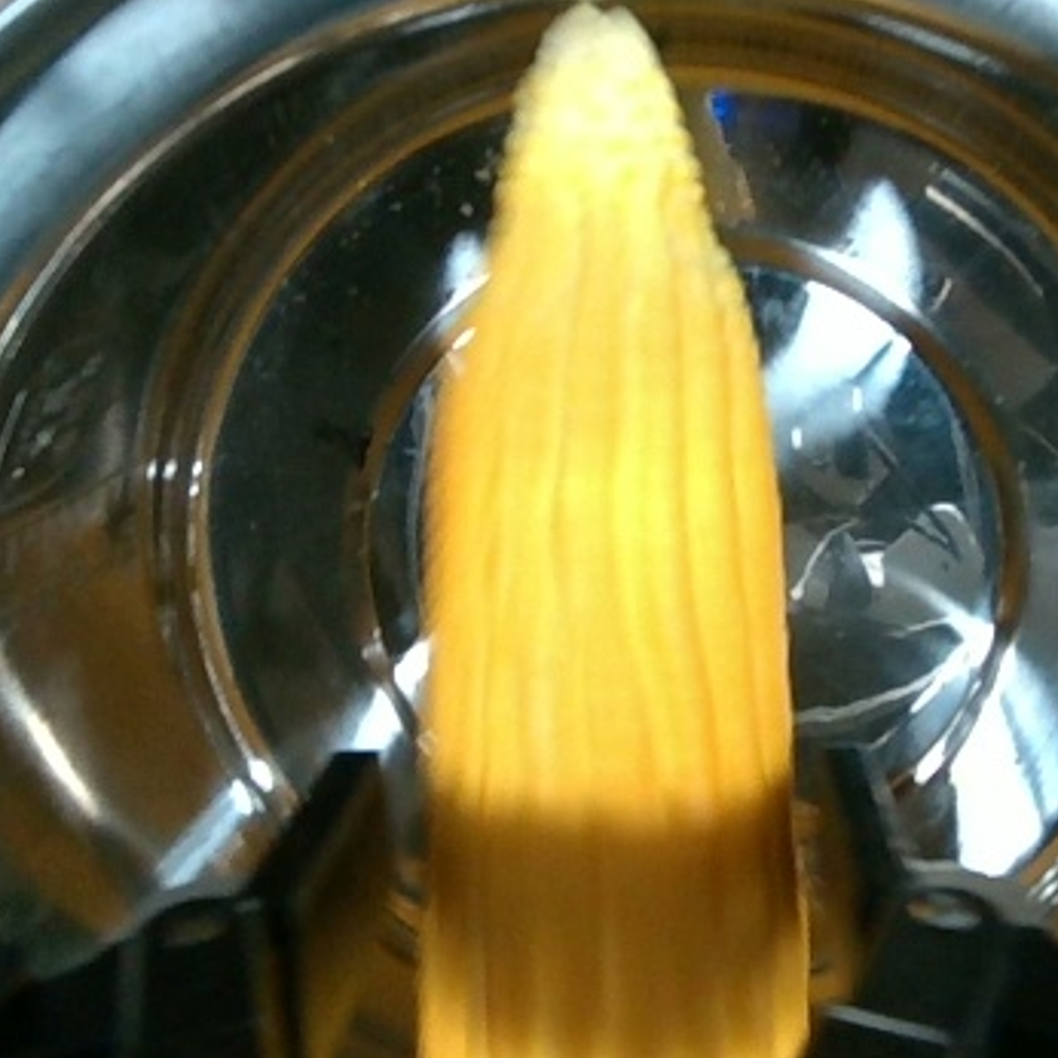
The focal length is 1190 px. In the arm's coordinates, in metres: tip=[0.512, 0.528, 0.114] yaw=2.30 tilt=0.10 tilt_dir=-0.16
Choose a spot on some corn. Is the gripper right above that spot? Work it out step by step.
Corn: pixel (610, 891)
Where the gripper would land: (605, 793)
Offset right in the image ≈ 0.004 m
Offset up in the image ≈ -0.001 m
Image right, in the arm's axes = (cos(yaw), sin(yaw)) = (cos(2.30), sin(2.30)) = (-0.666, 0.746)
Image up, in the arm's axes = (-sin(yaw), cos(yaw)) = (-0.746, -0.666)
Move = offset right · image right + offset up · image up = 0.004 · (-0.666, 0.746) + (-0.001) · (-0.746, -0.666) = (-0.002, 0.004) m
New position = tip + move = (0.512, 0.528) + (-0.002, 0.004) = (0.510, 0.532) m
Length of the move = √((-0.002)² + 0.004²) = 0.004 m
Lined up (within 0.02 m)? 0.004 < 0.02, so yes
